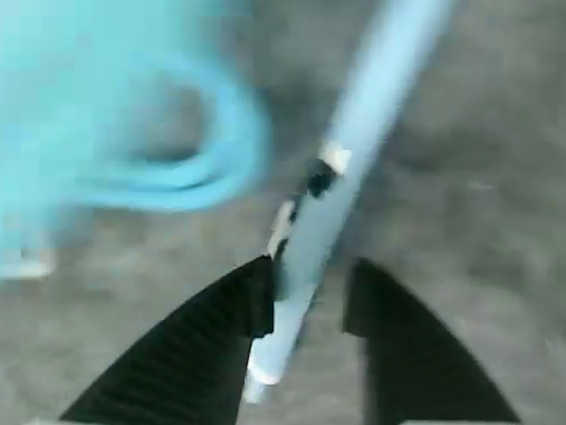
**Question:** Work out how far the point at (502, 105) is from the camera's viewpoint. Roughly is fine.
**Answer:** 11 centimeters

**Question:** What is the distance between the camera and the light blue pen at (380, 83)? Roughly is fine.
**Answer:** 11 centimeters

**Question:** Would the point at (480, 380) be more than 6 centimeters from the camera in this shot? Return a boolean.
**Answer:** true

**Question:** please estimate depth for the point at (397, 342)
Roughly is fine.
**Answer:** 10 centimeters

